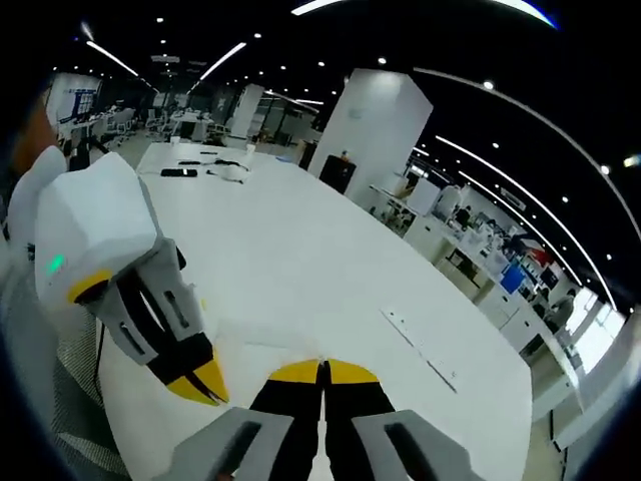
* **pixel (294, 97) range from camera:** 211 inches
* **pixel (453, 258) depth estimate:** 164 inches
* **depth of pixel (268, 258):** 19 inches
